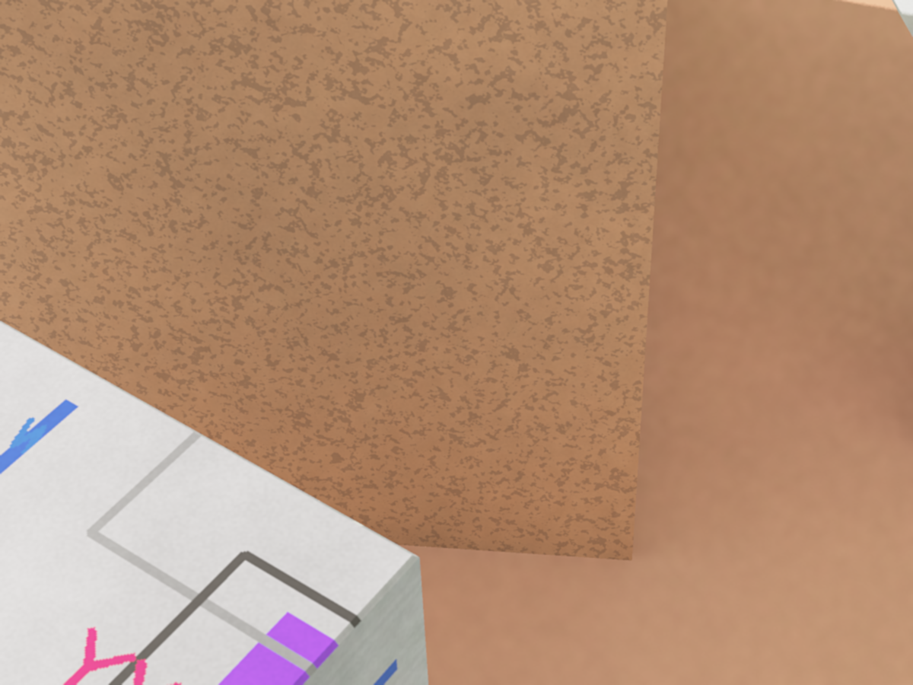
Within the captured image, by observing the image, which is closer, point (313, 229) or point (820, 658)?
point (313, 229)

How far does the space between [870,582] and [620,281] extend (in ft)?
0.436

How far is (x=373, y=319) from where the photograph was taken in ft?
1.540

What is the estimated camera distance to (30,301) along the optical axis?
0.478 meters

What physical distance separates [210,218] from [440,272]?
0.191ft

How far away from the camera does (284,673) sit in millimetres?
261

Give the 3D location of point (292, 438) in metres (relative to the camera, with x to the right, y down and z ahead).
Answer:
(-0.045, 0.026, 0.506)

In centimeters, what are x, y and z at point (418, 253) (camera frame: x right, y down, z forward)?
(-0.9, -2.2, 45.1)

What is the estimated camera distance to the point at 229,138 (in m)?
0.432

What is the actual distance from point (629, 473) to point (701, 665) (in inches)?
2.22

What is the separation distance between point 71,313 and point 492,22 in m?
0.149

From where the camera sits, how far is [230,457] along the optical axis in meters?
0.290

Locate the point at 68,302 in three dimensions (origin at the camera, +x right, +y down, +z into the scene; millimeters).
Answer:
(-101, -10, 477)

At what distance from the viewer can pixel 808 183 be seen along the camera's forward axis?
2.108ft

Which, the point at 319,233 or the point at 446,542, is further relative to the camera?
the point at 446,542

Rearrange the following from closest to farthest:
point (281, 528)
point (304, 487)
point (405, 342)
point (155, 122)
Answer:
point (281, 528), point (155, 122), point (405, 342), point (304, 487)

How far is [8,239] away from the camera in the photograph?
0.463 meters

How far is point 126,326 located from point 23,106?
0.240 feet

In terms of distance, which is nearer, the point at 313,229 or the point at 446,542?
the point at 313,229

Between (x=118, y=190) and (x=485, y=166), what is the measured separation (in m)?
0.091

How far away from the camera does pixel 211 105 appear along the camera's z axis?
16.74 inches

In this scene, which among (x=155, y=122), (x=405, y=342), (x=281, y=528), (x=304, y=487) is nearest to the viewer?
(x=281, y=528)

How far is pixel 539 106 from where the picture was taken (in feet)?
1.362
